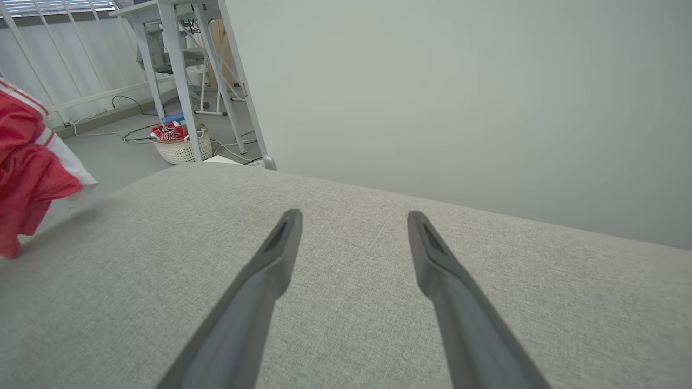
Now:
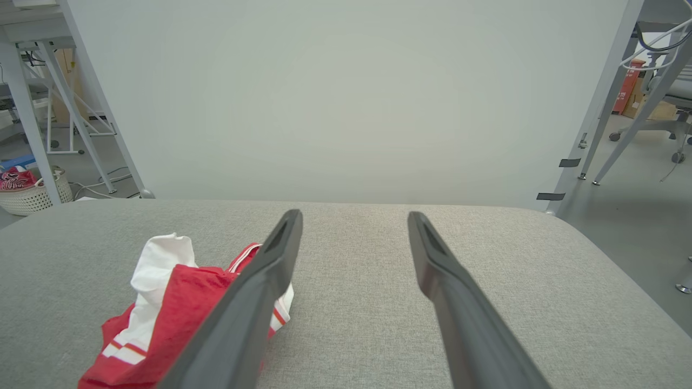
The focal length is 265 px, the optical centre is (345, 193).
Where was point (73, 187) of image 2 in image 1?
[214, 144]
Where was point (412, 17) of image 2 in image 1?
out of view
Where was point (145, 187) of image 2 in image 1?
[268, 153]
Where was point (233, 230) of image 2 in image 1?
[363, 240]
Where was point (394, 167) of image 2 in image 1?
[606, 168]
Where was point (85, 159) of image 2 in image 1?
[226, 120]
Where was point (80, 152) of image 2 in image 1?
[223, 114]
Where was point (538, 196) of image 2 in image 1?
out of view
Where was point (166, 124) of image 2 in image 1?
[293, 86]
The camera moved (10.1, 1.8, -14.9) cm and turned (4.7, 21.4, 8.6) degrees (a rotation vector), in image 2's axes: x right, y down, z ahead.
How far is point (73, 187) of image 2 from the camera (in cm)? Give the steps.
In image 1: (214, 144)
Lens distortion: too large to triangulate
Depth by eye ~ 136.7 cm
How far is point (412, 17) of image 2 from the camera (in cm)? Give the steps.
In image 1: out of view, so can't triangulate
Depth by eye ~ 50.8 cm
